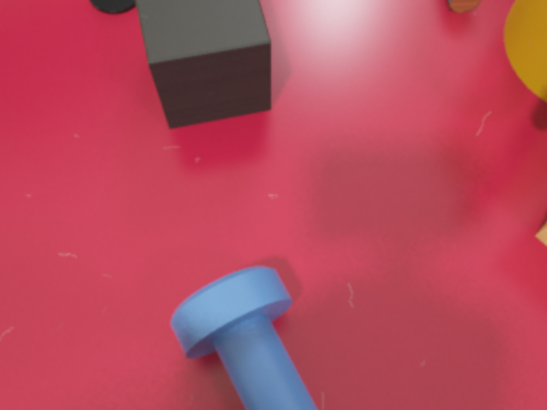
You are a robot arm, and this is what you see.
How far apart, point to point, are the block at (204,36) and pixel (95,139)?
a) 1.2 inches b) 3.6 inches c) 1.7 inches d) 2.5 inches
d)
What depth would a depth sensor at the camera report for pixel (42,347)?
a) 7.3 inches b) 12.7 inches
a)
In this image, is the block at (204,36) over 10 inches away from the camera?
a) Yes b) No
b)
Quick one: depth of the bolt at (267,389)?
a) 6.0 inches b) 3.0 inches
a)
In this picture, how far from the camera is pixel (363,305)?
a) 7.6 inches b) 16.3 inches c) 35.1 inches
a)
